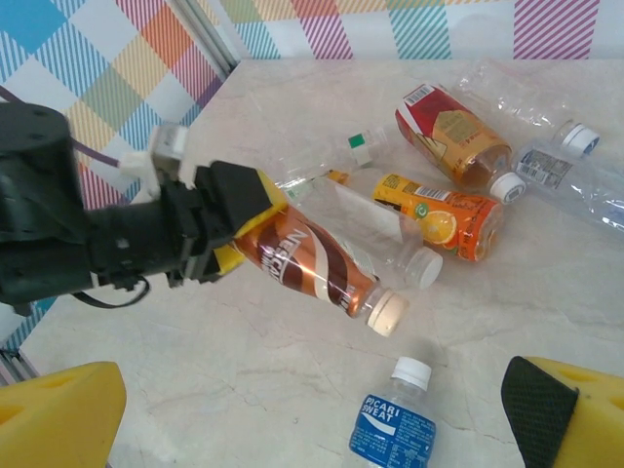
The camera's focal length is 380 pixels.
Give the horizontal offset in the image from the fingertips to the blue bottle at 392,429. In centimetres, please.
6 centimeters to the right
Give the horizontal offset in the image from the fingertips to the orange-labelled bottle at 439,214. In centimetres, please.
13 centimeters to the right
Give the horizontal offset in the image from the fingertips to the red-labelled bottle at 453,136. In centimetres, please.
16 centimeters to the right
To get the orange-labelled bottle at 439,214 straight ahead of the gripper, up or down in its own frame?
Down
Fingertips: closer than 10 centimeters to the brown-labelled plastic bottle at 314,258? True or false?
False
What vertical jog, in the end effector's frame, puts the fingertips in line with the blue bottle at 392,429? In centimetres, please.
19 centimeters down
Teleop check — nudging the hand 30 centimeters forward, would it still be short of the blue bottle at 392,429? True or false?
False
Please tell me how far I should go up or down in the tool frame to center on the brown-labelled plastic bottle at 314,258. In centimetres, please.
7 centimeters down
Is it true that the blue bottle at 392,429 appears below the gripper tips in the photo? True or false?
True
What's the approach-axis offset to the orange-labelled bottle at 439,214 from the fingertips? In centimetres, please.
28 centimeters
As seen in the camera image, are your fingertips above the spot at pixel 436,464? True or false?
True
